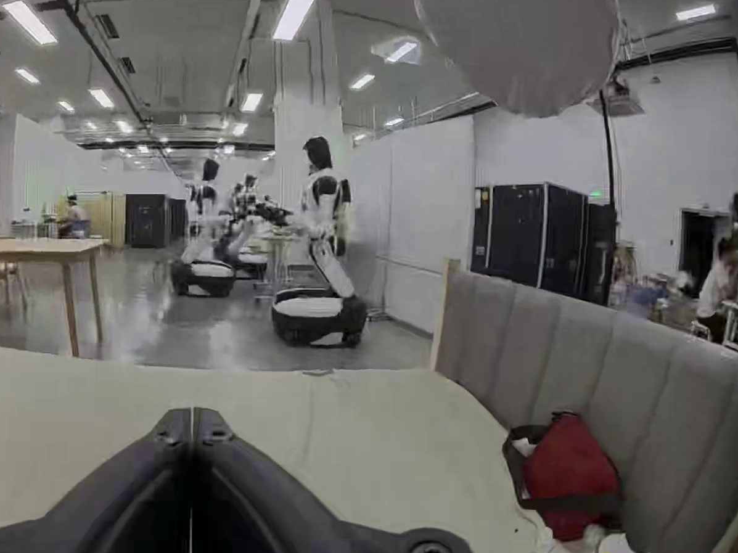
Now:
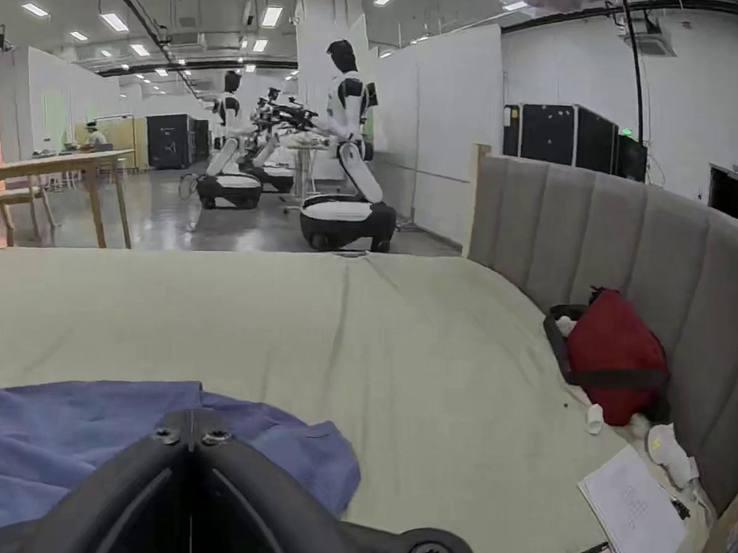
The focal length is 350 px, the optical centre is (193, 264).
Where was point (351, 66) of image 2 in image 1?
[326, 163]
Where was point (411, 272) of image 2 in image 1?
[376, 393]
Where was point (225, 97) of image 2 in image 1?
[203, 186]
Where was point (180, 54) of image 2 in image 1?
[162, 132]
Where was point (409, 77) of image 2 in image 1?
[382, 165]
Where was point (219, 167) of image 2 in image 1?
[194, 254]
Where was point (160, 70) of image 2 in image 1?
[142, 147]
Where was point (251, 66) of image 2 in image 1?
[230, 148]
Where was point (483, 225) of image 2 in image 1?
[450, 340]
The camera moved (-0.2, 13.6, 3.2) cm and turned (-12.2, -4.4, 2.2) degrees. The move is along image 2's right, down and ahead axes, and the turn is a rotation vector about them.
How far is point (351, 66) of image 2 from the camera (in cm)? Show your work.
In image 1: (326, 163)
Lens distortion: too large to triangulate
Depth ≈ 204.9 cm
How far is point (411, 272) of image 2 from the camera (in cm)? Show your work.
In image 1: (376, 393)
Lens distortion: too large to triangulate
Depth ≈ 84.6 cm
